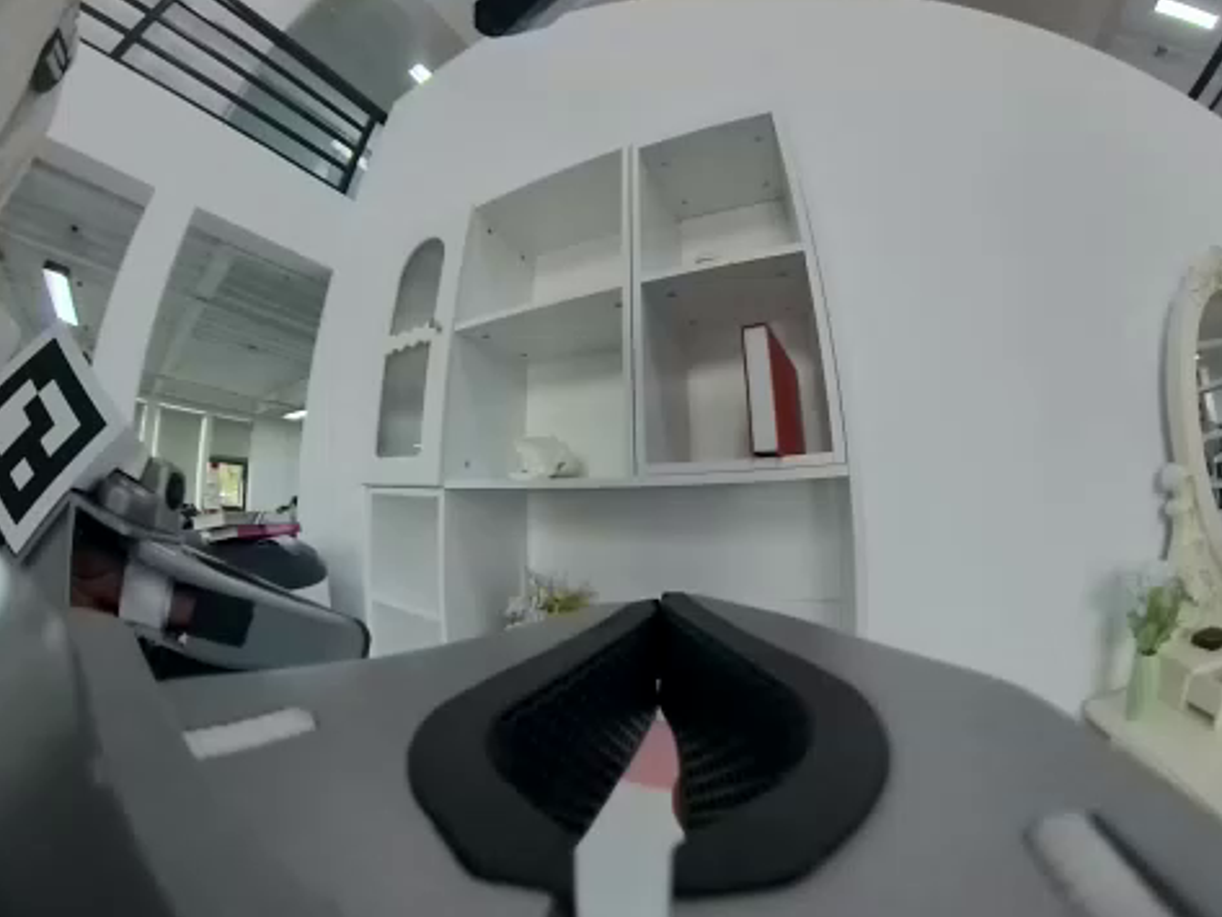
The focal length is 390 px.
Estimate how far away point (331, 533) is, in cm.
122.0
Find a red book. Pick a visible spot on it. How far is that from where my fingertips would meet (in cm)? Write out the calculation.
Where the fingertips would meet: at (644, 595), depth ≈ 10.7 cm
Red book: at (771, 378), depth ≈ 48.0 cm
Ahead = object depth − fingertip depth = 48.0 − 10.7 = 37.3 cm
Right of the fingertips ≈ 13.5 cm
Down from the fingertips ≈ -9.5 cm
Straight-line distance = √(ahead² + right² + down²) = √(37.3² + 13.5² + (-9.5)²) = 40.8 cm
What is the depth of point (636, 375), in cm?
58.2
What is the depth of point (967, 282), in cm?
62.7
